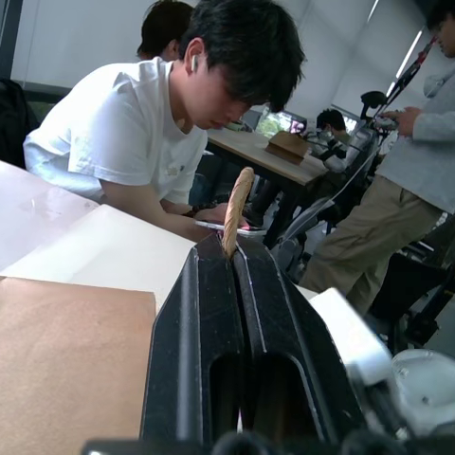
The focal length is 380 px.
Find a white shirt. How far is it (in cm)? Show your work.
Position in the image: (113, 132)
Edges: (114, 182), (117, 65)
Apparent size = √((117 - 114)² + (182 - 65)²) = 117 px
Physical size ≈ 23.7 cm
Distance from the camera = focal length · physical size / apparent size = 380 · 23.7 / 117 = 77.0 cm
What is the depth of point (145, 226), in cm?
62.3
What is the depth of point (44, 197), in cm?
58.0
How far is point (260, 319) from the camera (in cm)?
6.3
